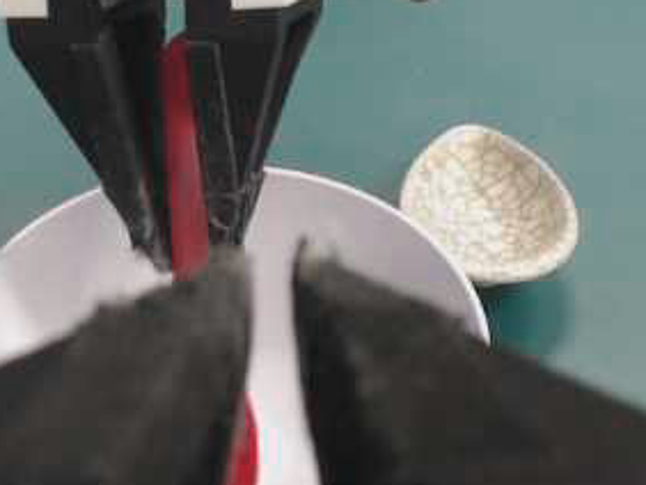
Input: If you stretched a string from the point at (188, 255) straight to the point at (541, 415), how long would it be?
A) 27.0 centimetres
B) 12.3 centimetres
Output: A
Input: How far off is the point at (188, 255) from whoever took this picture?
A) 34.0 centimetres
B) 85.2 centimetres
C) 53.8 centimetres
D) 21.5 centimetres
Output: A
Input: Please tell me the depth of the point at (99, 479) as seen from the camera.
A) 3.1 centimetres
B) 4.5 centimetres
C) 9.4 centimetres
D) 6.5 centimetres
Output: D
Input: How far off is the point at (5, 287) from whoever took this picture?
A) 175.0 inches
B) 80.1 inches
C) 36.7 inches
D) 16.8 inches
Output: D
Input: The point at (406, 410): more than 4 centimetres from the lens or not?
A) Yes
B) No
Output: A
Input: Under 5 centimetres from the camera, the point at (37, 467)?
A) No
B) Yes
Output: A
